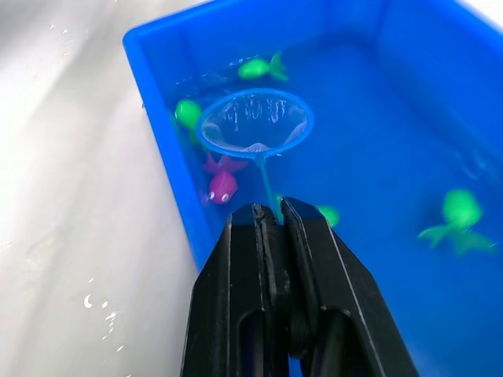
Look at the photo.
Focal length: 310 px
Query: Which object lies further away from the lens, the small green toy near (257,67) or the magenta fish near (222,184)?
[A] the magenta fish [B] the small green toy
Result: [B] the small green toy
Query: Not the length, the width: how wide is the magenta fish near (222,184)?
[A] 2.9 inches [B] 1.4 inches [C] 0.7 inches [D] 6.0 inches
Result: [C] 0.7 inches
